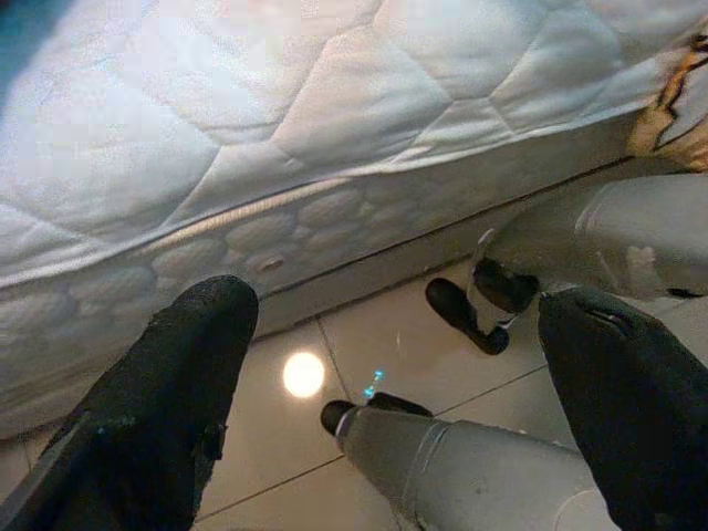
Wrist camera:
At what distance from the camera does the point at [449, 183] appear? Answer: 17.9 inches
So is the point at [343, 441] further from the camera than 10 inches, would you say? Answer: yes
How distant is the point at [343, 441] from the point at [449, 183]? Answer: 11.8 inches
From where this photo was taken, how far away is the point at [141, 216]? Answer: 12.6 inches
